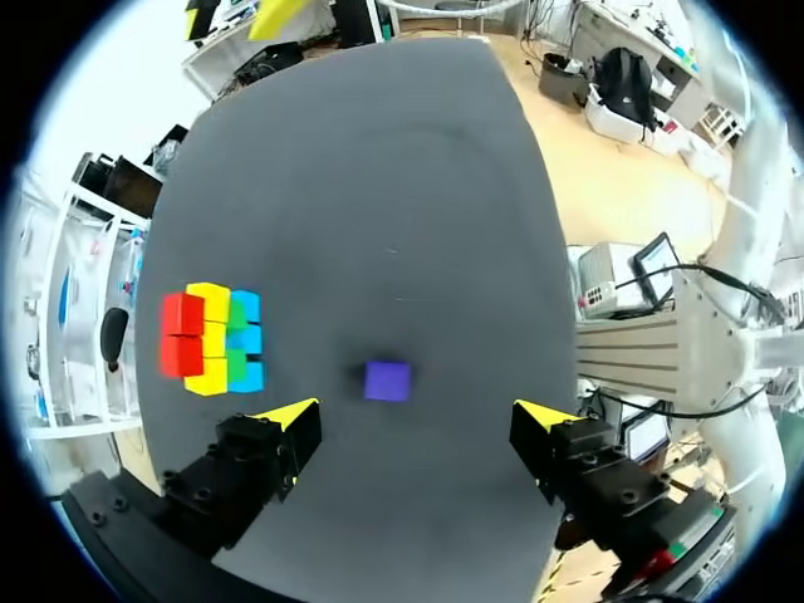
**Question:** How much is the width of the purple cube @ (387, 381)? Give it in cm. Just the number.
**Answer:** 3.6

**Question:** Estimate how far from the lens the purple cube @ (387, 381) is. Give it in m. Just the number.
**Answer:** 0.199

